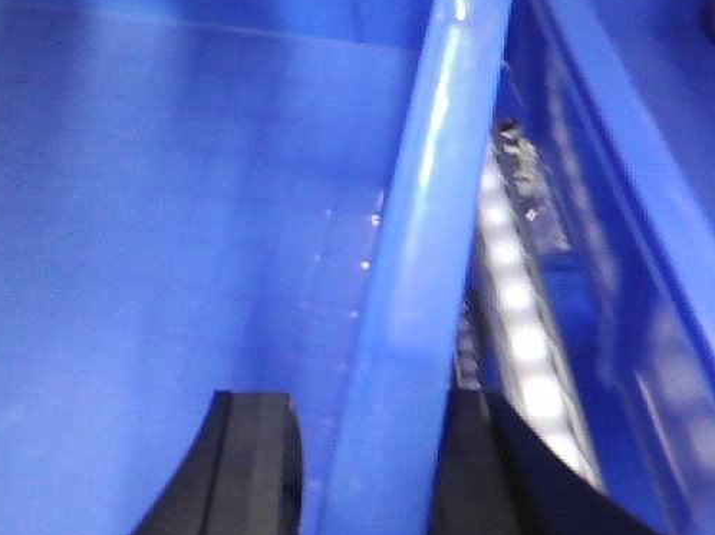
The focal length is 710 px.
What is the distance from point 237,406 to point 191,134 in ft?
0.861

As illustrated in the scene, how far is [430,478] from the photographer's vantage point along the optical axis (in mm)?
103

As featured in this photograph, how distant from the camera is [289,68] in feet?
1.183

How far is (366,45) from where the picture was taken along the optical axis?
363mm

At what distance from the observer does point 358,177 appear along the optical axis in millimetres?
331

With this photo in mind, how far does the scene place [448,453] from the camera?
10.1cm

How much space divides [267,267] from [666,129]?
12.70 inches

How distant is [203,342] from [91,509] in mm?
72

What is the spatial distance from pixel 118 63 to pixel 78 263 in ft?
0.384

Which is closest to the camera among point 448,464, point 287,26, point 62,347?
point 448,464

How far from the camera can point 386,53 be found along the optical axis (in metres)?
0.362

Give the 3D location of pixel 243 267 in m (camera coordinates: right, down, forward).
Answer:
(-0.049, 0.000, 0.307)

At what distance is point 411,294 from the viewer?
149 mm

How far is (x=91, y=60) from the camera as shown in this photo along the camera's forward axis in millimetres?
368

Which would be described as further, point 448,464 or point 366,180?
point 366,180

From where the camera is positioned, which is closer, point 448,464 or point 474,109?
point 448,464

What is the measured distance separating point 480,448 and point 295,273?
21.0cm

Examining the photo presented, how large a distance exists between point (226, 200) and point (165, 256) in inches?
1.49

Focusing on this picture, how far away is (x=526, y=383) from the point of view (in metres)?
0.396

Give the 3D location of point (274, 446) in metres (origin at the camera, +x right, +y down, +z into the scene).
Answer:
(-0.011, 0.024, 0.095)

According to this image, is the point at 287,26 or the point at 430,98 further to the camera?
the point at 287,26

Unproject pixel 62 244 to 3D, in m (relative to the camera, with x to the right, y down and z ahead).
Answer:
(-0.131, -0.010, 0.317)

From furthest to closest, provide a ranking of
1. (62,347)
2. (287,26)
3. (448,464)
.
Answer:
1. (287,26)
2. (62,347)
3. (448,464)
